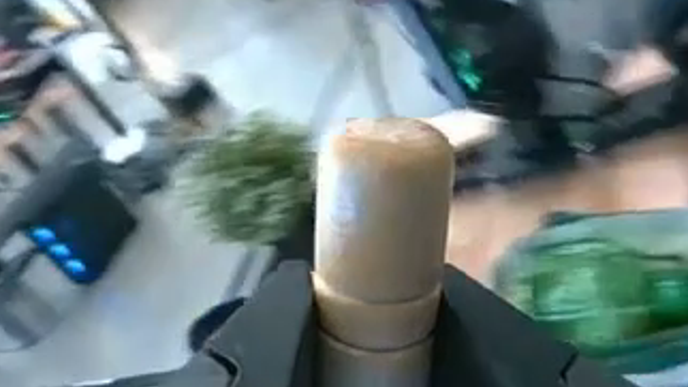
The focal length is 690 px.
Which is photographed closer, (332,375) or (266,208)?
(332,375)

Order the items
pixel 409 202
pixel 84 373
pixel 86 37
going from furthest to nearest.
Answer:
1. pixel 86 37
2. pixel 84 373
3. pixel 409 202

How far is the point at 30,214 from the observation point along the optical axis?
3.42 meters

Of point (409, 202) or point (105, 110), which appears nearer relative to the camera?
point (409, 202)

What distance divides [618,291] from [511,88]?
14.58 inches

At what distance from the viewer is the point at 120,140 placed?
4.42 m

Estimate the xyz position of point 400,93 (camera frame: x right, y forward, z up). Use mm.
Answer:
(257, 3249, 469)

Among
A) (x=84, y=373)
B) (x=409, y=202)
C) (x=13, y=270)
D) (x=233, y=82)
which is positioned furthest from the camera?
(x=233, y=82)

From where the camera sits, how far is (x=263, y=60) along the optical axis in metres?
4.87

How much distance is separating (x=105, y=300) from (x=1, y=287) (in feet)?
1.97

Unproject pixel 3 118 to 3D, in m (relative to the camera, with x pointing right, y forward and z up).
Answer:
(-1.918, 3.752, 0.420)

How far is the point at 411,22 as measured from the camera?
1.89 m

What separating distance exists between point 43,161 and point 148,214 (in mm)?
663

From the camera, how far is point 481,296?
0.304 ft

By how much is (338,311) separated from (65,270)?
3.81 metres

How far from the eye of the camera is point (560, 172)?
77.0 centimetres

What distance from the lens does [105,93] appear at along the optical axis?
447.8 cm

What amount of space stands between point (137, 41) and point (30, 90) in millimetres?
1000

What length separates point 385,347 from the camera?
9.3 centimetres

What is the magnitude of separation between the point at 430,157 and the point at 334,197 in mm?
13

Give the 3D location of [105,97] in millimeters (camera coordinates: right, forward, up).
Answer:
(-1584, 4478, 638)

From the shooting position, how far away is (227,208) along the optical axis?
2.590ft

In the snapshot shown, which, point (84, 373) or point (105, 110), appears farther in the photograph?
point (105, 110)
